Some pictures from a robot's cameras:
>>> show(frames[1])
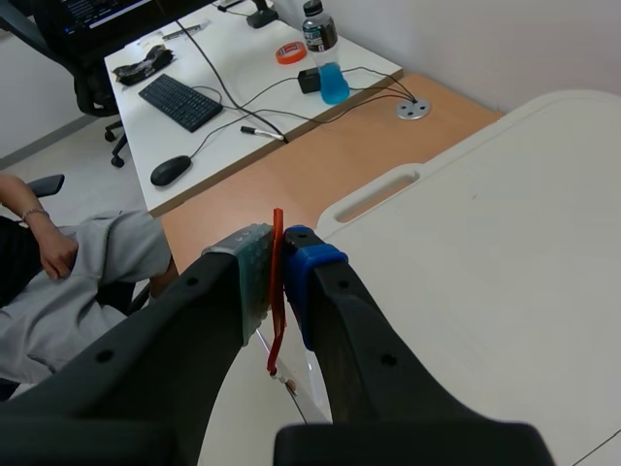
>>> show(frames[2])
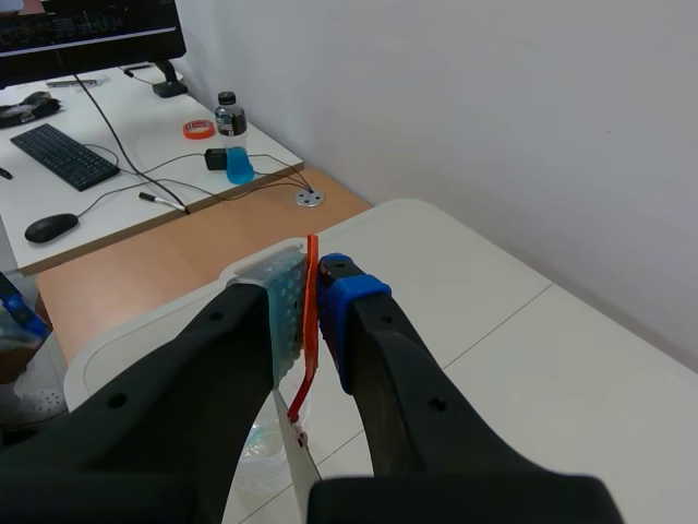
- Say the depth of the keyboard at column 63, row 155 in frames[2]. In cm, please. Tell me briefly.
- Roughly 115.3 cm from the viewpoint.
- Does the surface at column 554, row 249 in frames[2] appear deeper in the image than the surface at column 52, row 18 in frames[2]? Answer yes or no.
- no
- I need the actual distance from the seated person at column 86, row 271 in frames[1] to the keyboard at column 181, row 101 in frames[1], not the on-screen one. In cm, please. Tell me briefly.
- approx 55.0 cm
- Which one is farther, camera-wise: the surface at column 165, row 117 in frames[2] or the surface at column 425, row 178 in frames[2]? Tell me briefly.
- The surface at column 165, row 117 in frames[2] is farther.
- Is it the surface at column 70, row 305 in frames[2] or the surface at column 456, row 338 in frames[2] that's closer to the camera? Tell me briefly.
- The surface at column 456, row 338 in frames[2] is closer to the camera.
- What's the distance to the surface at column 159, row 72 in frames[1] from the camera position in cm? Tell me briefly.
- The surface at column 159, row 72 in frames[1] sits about 133.3 cm away.
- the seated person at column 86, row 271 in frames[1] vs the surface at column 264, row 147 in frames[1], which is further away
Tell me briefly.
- The more distant is the seated person at column 86, row 271 in frames[1].
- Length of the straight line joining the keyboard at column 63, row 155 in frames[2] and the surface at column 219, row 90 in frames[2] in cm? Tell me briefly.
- Estimated: 51.8 cm.
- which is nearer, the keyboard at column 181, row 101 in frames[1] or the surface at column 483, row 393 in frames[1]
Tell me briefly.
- Looks like the surface at column 483, row 393 in frames[1].
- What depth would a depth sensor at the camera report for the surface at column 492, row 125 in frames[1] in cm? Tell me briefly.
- 42.4 cm.
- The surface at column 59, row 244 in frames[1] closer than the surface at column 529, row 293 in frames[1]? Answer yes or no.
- no
